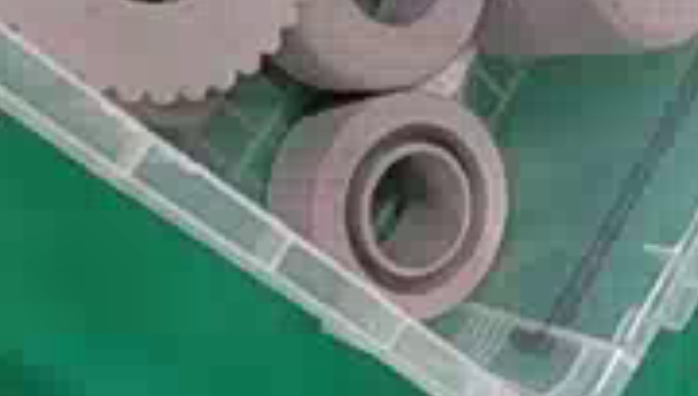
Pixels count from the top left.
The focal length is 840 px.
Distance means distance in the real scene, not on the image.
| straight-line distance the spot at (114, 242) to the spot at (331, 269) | 144 mm |
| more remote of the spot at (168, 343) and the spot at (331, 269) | the spot at (168, 343) |
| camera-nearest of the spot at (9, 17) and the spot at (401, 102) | the spot at (9, 17) |
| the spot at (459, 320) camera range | 378 mm |
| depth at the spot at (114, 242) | 353 mm |
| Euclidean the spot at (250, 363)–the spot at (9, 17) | 204 mm |
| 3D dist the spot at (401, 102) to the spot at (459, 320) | 102 mm |
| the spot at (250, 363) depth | 385 mm |
